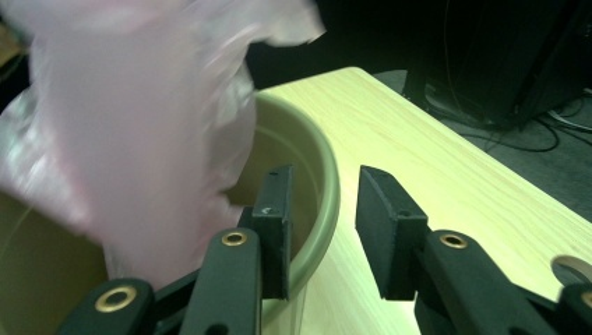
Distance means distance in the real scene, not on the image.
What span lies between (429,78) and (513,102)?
0.41 meters

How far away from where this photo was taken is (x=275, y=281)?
7.7 centimetres

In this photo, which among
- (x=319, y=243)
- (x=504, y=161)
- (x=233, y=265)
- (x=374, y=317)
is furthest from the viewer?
(x=504, y=161)

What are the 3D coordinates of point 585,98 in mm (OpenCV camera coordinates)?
(1670, -397, 1738)

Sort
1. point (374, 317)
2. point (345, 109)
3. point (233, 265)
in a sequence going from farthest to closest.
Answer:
1. point (345, 109)
2. point (374, 317)
3. point (233, 265)

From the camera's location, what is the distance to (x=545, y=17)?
3.749 ft

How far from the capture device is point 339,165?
46.9 centimetres

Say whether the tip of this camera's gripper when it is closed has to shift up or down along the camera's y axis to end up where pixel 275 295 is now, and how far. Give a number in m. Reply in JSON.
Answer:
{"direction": "down", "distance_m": 0.026}

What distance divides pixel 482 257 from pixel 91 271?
0.29 metres

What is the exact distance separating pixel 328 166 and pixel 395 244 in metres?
0.11

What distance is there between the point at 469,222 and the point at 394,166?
12.8 centimetres

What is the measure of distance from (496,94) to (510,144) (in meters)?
0.27

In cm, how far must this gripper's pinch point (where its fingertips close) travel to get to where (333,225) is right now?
5.0

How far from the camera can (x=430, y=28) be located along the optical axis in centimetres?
146.0

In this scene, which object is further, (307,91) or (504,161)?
(504,161)

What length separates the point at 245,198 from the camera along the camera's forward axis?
0.30 meters

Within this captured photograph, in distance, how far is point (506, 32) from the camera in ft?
4.12

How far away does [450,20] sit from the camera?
1378mm

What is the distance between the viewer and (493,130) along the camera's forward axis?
1.56 metres

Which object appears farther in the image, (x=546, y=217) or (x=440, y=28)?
(x=440, y=28)

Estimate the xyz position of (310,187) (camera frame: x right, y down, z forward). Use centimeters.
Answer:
(1.1, 1.5, 22.1)

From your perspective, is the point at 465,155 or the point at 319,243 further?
the point at 465,155

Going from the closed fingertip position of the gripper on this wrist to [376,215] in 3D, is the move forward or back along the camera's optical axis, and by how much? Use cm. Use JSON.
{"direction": "back", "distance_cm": 2.6}

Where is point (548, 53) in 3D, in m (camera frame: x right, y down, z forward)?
(1.038, -0.468, 1.239)

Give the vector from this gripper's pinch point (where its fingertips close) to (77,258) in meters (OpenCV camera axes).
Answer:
(-0.181, 0.066, 0.125)

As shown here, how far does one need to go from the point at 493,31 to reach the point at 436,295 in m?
1.58

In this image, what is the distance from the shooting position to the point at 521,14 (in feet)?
3.89
